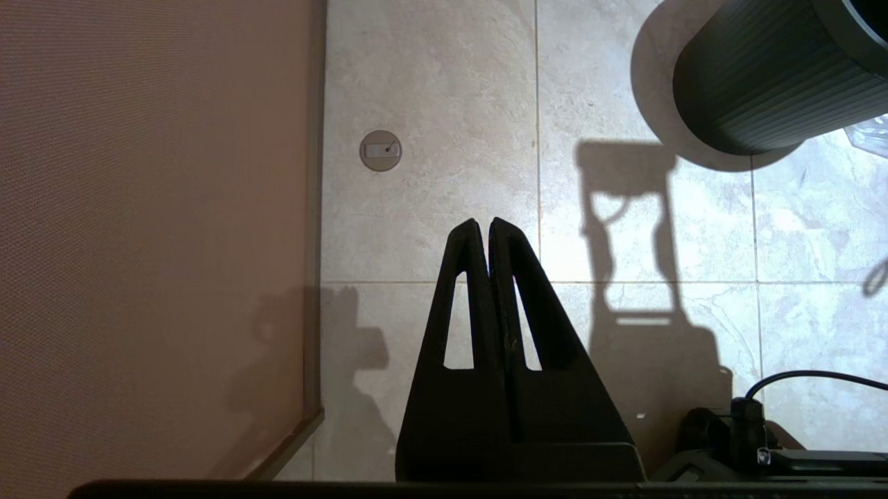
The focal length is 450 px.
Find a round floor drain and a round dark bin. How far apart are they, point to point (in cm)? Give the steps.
Round floor drain: pixel (380, 144), depth ~ 63.0 cm
Round dark bin: pixel (781, 77), depth ~ 44.1 cm
Difference in the image plane ~ 42.6 cm
Depth difference = 63.0 - 44.1 = 18.9 cm
Total distance = sqrt(difference in the image plane**2 + depth difference**2) = sqrt(42.6**2 + 18.9**2) = 46.6 cm
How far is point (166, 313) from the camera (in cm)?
31.8
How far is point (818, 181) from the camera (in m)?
0.623
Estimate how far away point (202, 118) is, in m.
0.351
